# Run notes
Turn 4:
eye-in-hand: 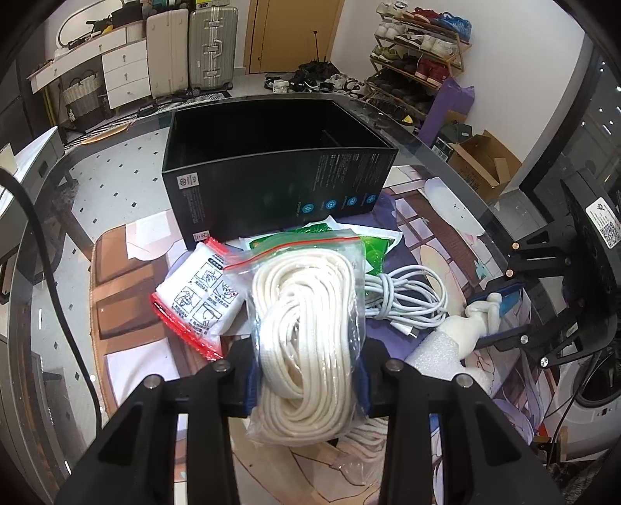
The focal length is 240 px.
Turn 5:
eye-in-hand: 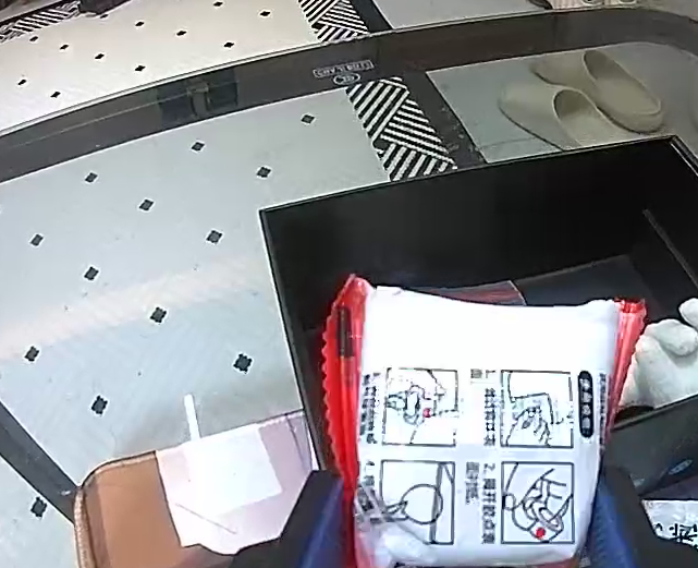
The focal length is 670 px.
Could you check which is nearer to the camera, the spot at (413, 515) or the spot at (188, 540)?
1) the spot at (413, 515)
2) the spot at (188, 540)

1) the spot at (413, 515)

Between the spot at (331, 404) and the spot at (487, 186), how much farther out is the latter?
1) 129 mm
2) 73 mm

1) 129 mm

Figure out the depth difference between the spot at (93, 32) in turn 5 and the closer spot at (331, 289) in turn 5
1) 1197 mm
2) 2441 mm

1) 1197 mm

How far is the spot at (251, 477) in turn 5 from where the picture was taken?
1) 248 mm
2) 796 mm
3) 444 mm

1) 248 mm

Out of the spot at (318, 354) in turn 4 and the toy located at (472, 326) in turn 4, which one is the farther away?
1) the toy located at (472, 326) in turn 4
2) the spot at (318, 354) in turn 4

1) the toy located at (472, 326) in turn 4

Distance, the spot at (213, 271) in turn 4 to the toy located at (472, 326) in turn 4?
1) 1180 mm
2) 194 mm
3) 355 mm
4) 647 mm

2) 194 mm

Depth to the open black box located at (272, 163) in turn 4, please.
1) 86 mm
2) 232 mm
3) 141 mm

3) 141 mm

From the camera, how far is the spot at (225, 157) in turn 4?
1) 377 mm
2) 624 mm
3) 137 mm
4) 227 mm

4) 227 mm

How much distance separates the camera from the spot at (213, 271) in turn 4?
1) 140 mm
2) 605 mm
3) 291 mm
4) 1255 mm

1) 140 mm

